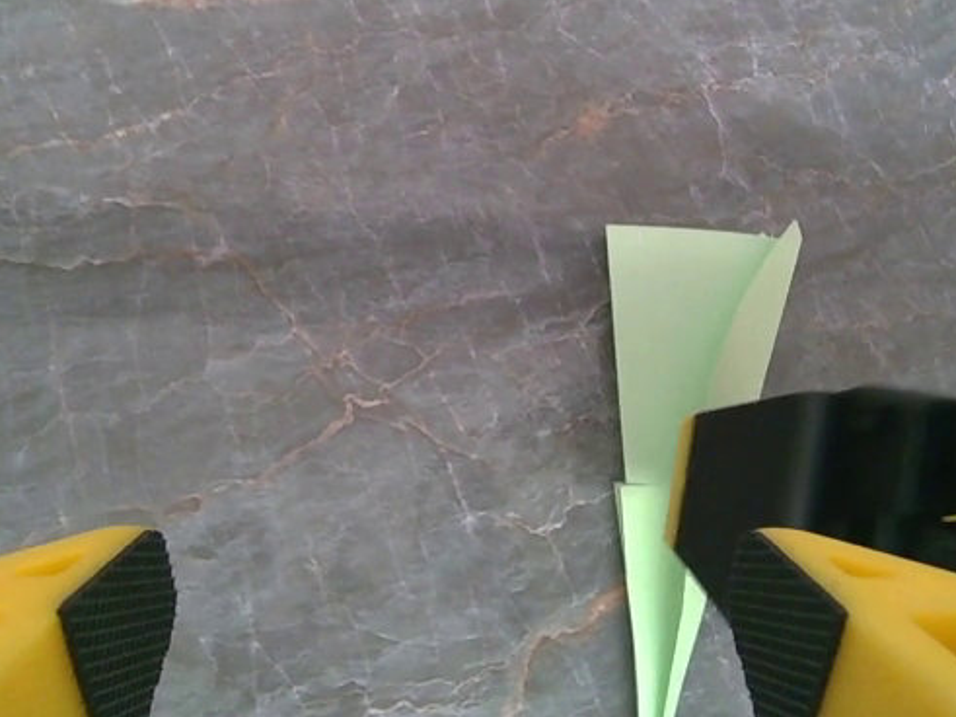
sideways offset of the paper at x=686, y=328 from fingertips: Right: 0.089 m.
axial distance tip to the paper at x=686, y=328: 0.188 m.
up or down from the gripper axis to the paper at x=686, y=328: Down.
